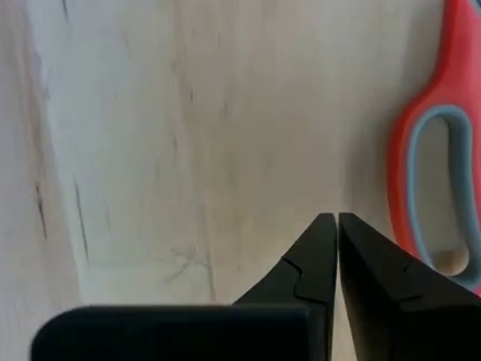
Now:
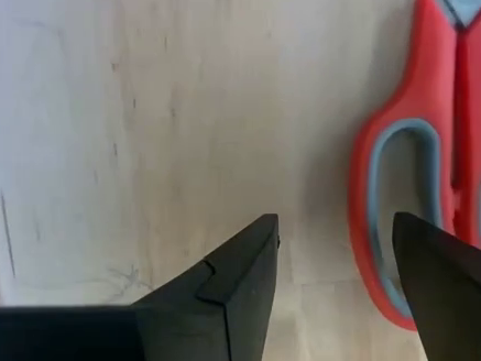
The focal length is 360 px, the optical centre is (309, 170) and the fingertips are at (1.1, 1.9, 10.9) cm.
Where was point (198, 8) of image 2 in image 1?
[248, 10]
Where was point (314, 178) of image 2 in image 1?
[356, 165]
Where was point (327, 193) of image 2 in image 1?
[368, 177]
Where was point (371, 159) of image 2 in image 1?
[409, 143]
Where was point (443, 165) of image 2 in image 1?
[474, 147]
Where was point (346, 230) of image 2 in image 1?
[387, 213]
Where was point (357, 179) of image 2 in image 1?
[397, 163]
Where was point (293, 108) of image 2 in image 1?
[335, 100]
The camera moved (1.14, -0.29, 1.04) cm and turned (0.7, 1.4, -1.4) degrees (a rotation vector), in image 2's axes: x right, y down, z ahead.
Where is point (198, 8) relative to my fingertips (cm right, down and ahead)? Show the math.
In image 1: (248, 10)
Lens distortion: small
Without the rotation = (248, 10) rotated by (-0.7, -1.4, 1.4) degrees = (243, 13)
Shift in x = 243 - 198 = 45 px
Pixels from centre = 243 - 309 = -66 px
Depth = (focal length * move right - pixels from centre * move ahead) / shift = (360 * 1.14 - (-66) * 1.04) / 45 = (410.4 - (-68.64)) / 45 = 479.04 / 45 = 10.6 cm
Right of the camera = (x - centre x) * depth / focal length = (198 - 309) * 10.6 / 360 = -3.3 cm
Down from the camera = (y - centre y) * depth / focal length = (8 - 170) * 10.6 / 360 = -4.8 cm
From the fingertips = (right, down, depth) - fingertips = (-3.3, -4.8, 10.6) - (1.1, 1.9, 10.9) = (-4.4, -6.7, -0.3) cm
Would closing now pinch that exact spot? no
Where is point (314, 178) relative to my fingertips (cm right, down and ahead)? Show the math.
In image 1: (356, 165)
Lens distortion: small
Without the rotation = (356, 165) rotated by (-0.7, -1.4, 1.4) degrees = (347, 170)
Shift in x = 347 - 314 = 33 px
Pixels from centre = 347 - 309 = 38 px
Depth = (focal length * move right - pixels from centre * move ahead) / shift = (360 * 1.14 - 38 * 1.04) / 33 = (410.4 - 39.52) / 33 = 370.88 / 33 = 11.2 cm
Right of the camera = (x - centre x) * depth / focal length = (314 - 309) * 11.2 / 360 = 0.2 cm
Down from the camera = (y - centre y) * depth / focal length = (178 - 170) * 11.2 / 360 = 0.2 cm
From the fingertips = (right, down, depth) - fingertips = (0.2, 0.2, 11.2) - (1.1, 1.9, 10.9) = (-0.9, -1.7, 0.3) cm
Would closing now pinch that exact spot? maybe
